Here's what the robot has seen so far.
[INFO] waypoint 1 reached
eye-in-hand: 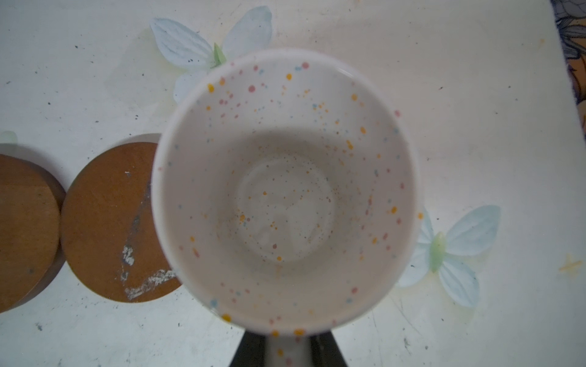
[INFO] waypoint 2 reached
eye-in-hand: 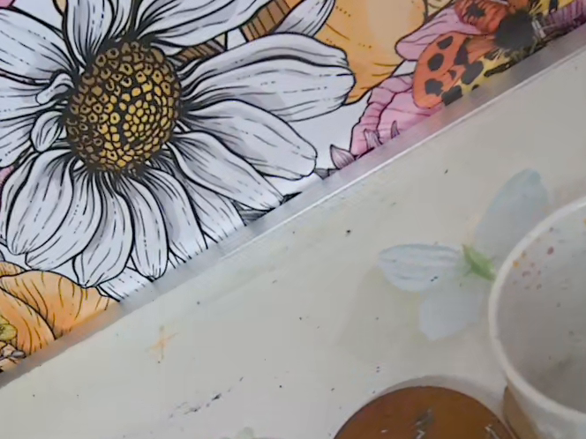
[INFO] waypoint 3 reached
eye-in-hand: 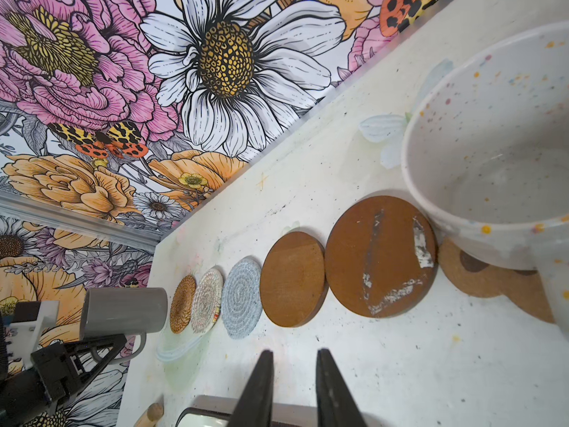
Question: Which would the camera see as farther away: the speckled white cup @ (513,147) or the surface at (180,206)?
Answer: the surface at (180,206)

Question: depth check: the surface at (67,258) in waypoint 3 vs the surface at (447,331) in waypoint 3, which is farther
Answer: the surface at (67,258) in waypoint 3

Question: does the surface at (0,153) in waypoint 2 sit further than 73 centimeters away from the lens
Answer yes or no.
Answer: no

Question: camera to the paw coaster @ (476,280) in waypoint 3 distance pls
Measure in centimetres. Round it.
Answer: 16 centimeters

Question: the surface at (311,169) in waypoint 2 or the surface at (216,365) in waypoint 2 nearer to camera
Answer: the surface at (216,365) in waypoint 2

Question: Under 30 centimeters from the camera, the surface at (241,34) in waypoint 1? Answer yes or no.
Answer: yes

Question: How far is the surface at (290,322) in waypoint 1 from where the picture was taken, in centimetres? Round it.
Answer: 6 centimeters

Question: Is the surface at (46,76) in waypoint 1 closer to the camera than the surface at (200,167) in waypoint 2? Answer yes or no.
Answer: yes

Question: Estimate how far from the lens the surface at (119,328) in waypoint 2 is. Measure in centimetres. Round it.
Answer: 52 centimeters

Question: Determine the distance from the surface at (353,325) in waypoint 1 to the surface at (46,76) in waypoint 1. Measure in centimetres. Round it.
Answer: 31 centimeters

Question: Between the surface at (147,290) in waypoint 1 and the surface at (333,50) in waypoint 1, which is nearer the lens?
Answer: the surface at (147,290) in waypoint 1

